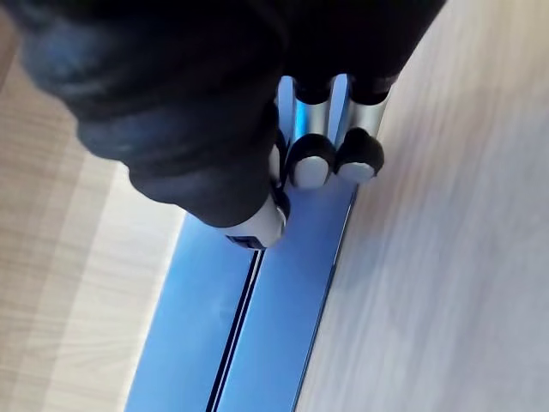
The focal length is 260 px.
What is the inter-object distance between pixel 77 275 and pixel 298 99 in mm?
385

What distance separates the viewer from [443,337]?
0.320 feet

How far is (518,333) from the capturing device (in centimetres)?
7.5

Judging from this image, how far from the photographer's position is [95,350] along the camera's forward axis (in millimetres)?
344

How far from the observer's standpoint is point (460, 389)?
8.6cm

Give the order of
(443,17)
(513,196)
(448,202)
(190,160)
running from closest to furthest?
(190,160), (513,196), (448,202), (443,17)

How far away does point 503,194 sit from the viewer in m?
0.091

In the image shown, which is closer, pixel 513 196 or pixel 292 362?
pixel 513 196

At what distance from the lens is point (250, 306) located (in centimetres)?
16.2

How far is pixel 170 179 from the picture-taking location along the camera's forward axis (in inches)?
2.48

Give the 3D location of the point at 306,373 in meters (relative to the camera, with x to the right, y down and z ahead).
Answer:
(0.027, 0.106, 0.173)

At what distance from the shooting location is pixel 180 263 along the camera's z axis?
157mm

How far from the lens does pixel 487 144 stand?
4.01 inches

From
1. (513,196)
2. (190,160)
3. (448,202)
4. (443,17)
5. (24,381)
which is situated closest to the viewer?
(190,160)

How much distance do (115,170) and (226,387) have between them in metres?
0.329

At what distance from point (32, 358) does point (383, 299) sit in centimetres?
44.1

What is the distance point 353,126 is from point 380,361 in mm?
113

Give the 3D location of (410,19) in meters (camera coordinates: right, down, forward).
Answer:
(0.037, -0.051, 0.066)

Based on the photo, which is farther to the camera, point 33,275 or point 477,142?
point 33,275

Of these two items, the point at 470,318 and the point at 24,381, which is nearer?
the point at 470,318

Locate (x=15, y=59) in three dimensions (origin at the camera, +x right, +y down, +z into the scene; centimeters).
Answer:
(-31.5, -19.6, 31.3)

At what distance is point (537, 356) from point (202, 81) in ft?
0.364
